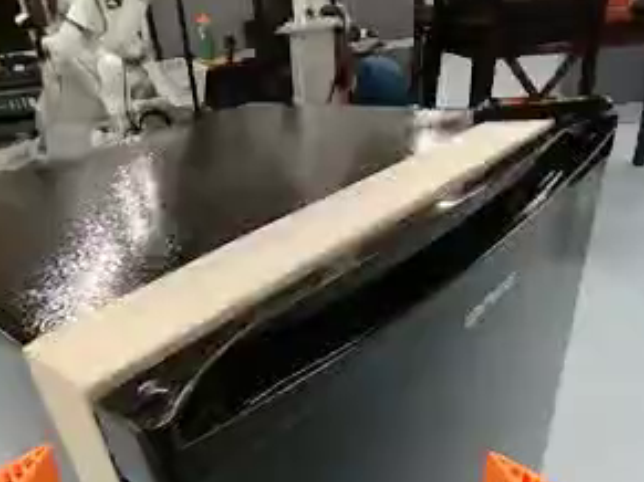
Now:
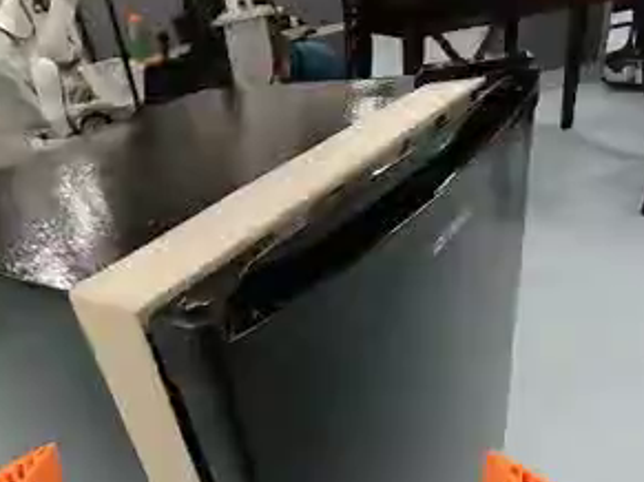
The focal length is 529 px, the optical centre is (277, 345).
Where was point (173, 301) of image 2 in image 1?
[131, 383]
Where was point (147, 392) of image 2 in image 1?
[101, 472]
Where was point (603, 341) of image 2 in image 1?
out of view
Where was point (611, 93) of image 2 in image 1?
out of view
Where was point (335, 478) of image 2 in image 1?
out of view
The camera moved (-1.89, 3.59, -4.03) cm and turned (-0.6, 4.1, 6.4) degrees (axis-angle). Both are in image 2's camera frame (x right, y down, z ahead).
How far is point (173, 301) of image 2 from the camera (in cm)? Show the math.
Match in image 1: (131, 383)
Lens distortion: small
Without the rotation = (131, 383) rotated by (0.6, -4.1, -6.4) degrees = (95, 397)
Shift in y = 397 − 301 = 96 px
Pixels from centre = 397 − 345 = 52 px
Depth = (focal length × move down − pixels from centre × move ahead) ÷ shift = (529 × 3.59 − 52 × (-4.03)) ÷ 96 = (1899.11 − (-209.56)) ÷ 96 = 2108.67 ÷ 96 = 22.0 cm
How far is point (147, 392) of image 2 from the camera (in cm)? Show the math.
Match in image 1: (101, 472)
Lens distortion: small
Without the rotation = (101, 472) rotated by (0.6, -4.1, -6.4) degrees = (74, 491)
Shift in y = 491 − 392 = 99 px
Pixels from centre = 491 − 345 = 146 px
Depth = (focal length × move down − pixels from centre × move ahead) ÷ shift = (529 × 3.59 − 146 × (-4.03)) ÷ 99 = (1899.11 − (-588.38)) ÷ 99 = 2487.49 ÷ 99 = 25.1 cm
